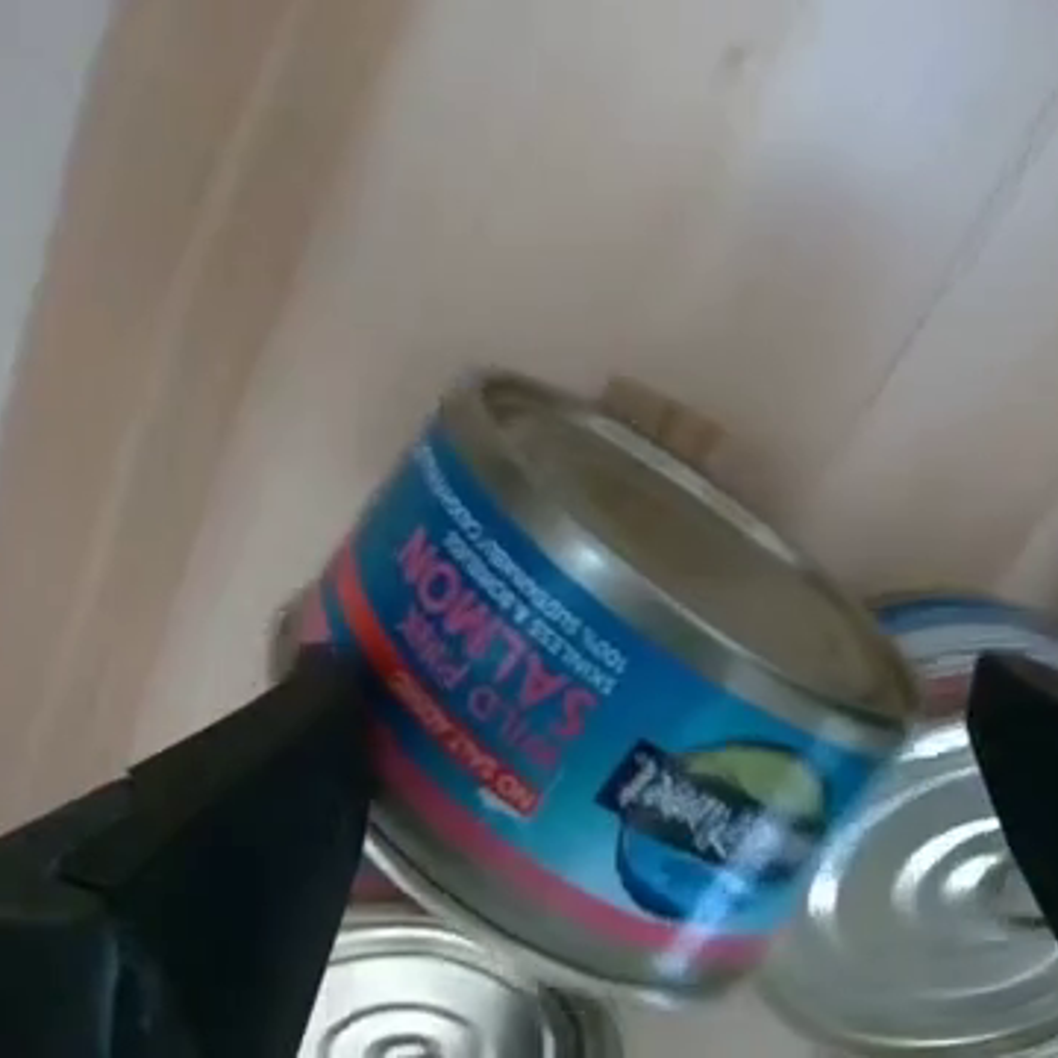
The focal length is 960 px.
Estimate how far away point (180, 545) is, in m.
0.167
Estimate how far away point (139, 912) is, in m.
0.062
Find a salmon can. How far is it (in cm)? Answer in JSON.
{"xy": [648, 700], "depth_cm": 9.4}
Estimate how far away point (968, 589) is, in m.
0.183
